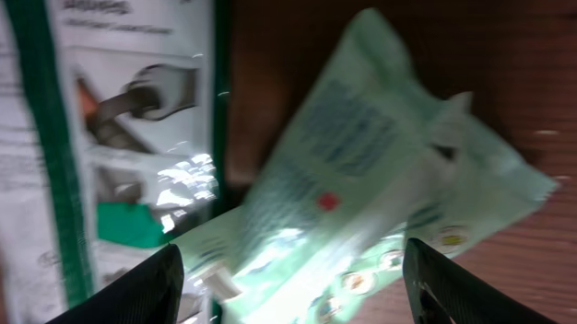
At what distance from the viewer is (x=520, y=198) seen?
8.8cm

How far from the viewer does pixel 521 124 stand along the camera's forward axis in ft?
0.326

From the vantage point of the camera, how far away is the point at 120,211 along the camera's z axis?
13.0 centimetres

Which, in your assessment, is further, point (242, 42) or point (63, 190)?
point (63, 190)

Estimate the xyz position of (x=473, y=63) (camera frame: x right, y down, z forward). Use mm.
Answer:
(60, -32, 96)

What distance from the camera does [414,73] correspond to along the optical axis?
3.94 inches

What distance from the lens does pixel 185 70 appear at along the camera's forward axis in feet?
0.349

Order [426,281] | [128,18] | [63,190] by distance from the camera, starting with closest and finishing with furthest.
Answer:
[426,281]
[128,18]
[63,190]

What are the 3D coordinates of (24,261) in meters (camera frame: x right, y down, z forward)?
(-0.135, 0.051, 0.152)

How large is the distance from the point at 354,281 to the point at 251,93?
0.078 m

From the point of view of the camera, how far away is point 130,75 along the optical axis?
109 mm

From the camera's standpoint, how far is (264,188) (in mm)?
96

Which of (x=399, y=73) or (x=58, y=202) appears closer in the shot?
(x=399, y=73)

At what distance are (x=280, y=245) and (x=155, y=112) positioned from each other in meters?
0.068

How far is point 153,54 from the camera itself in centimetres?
10.6

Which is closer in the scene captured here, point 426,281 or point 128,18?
point 426,281

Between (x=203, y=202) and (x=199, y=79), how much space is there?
0.049 m

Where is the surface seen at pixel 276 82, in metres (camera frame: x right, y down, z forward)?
(-0.004, -0.029, 0.110)

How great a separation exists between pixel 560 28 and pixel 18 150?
0.207 m

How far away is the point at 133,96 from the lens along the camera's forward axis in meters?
0.112

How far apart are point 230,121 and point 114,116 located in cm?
4.5

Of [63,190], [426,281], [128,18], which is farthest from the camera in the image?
[63,190]

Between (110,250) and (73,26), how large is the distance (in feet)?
0.316
